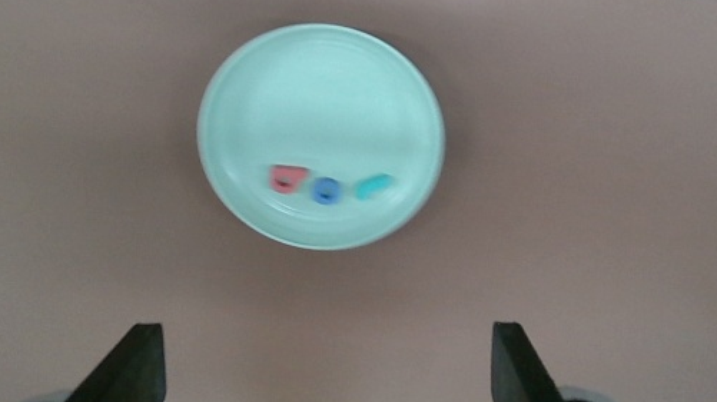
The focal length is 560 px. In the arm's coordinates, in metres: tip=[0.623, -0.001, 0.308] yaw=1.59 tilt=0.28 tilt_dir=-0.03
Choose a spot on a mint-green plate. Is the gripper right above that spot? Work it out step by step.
Mint-green plate: at (318, 97)
Going straight down, the gripper lands at: (356, 65)
Error right in the picture ≈ -0.032 m
Error up in the picture ≈ -0.027 m
Picture right, in the arm's axes = (cos(yaw), sin(yaw)) = (cos(1.59), sin(1.59)) = (-0.019, 1.000)
Picture up, in the arm's axes = (-sin(yaw), cos(yaw)) = (-1.000, -0.019)
Move = error right · picture right + error up · picture up = -0.032 · (-0.019, 1.000) + (-0.027) · (-1.000, -0.019) = (0.028, -0.031) m
Target = tip + move = (0.623, -0.001) + (0.028, -0.031) = (0.651, -0.032) m
Length of the move = √(0.028² + (-0.031)²) = 0.042 m
Lined up (within 0.02 m)? 0.042 ≥ 0.02, so no
